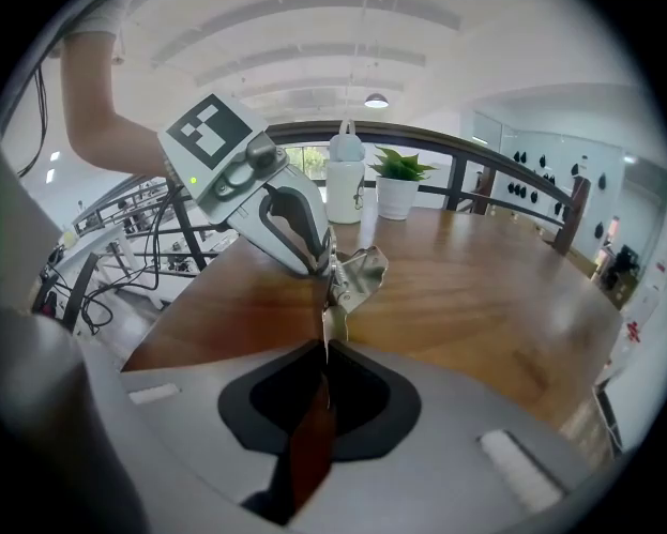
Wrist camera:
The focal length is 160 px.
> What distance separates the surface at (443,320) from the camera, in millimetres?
142 mm
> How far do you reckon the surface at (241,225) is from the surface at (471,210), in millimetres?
3038 mm
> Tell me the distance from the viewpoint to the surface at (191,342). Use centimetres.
11.3 cm
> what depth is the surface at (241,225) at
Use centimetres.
14.2 cm
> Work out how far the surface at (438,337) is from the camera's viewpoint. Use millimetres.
127 mm
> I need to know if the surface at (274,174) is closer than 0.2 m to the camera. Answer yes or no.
yes
